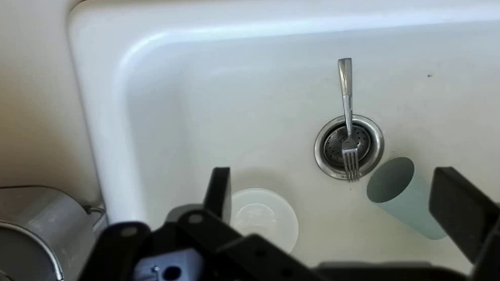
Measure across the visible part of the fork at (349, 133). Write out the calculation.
Real span ≈ 19.8 cm
Edges: (346, 58), (351, 181)
Span in the image = sqrt((351 - 346)^2 + (181 - 58)^2) = 123 px
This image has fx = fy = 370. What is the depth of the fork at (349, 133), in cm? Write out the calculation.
Depth = focal length * real span / span in the image = 370 * 19.8 / 123 = 59.6 cm
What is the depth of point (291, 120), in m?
0.573
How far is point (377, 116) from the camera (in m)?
0.573
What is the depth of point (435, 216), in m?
0.157
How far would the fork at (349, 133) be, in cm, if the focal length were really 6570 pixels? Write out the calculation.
Depth = focal length * real span / span in the image = 6570 * 19.8 / 123 = 1057.6 cm
